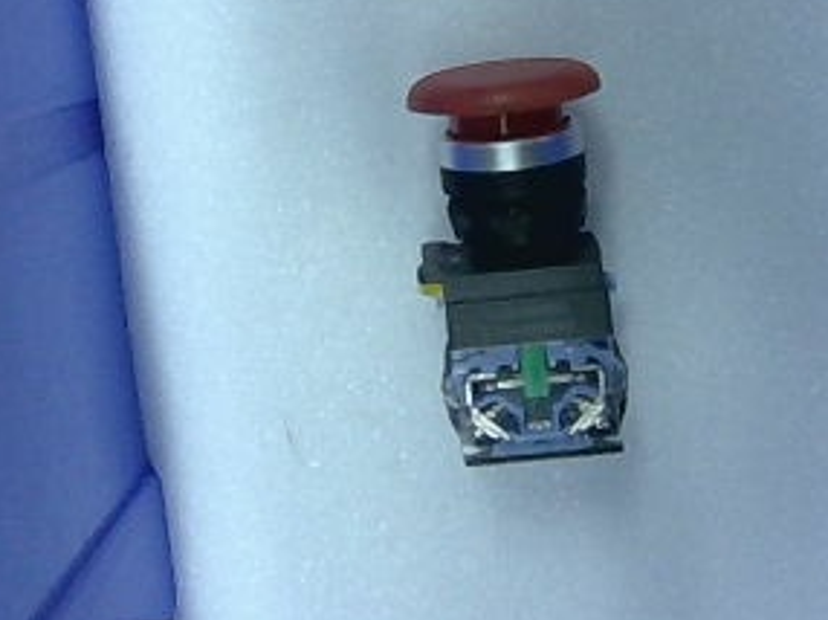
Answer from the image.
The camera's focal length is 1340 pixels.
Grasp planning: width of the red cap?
Roughly 0.6 inches.
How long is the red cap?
Roughly 1.4 inches.
